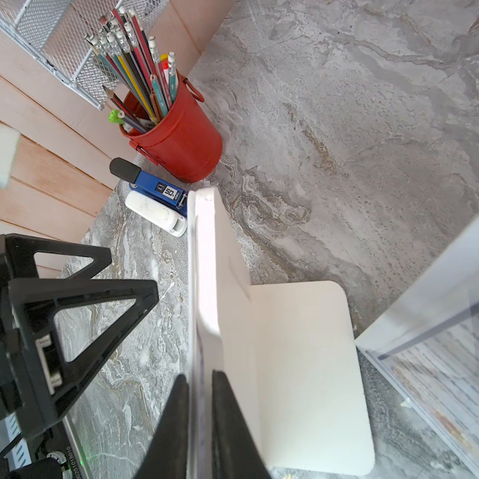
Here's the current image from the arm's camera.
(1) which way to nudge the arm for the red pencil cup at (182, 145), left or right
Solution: From what I can see, left.
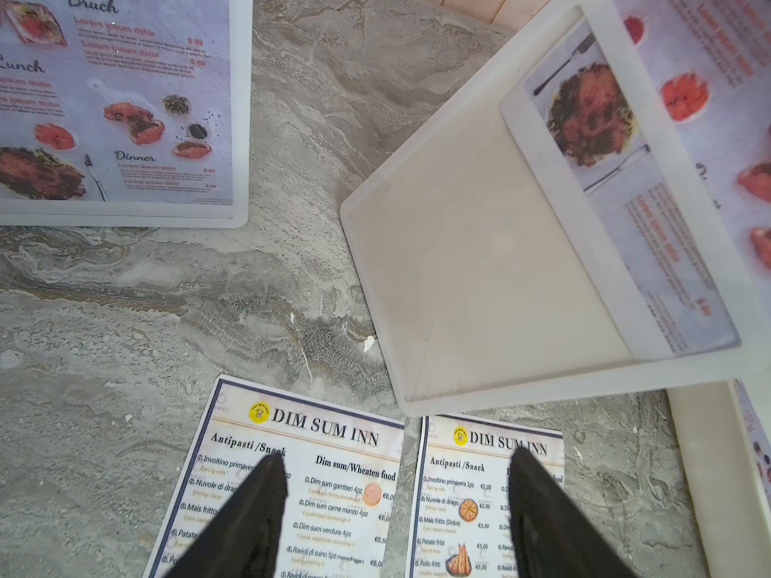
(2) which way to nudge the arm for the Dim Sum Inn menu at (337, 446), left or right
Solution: From what I can see, left.
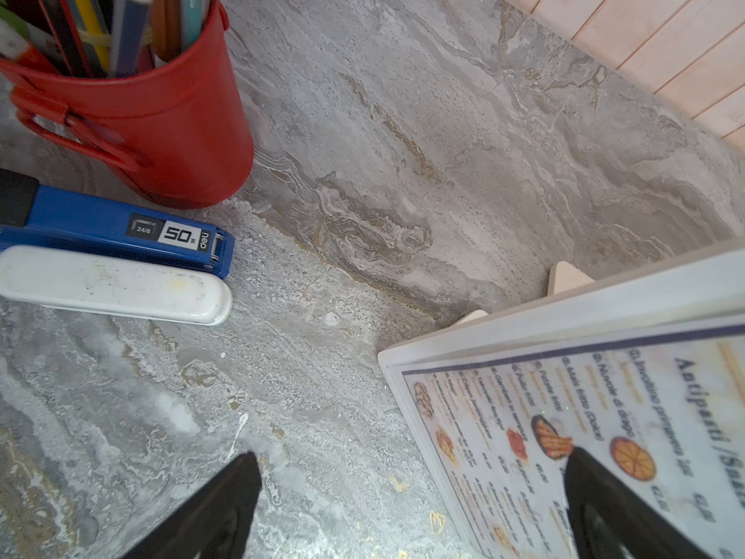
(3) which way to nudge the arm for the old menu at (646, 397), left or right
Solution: From what I can see, right.
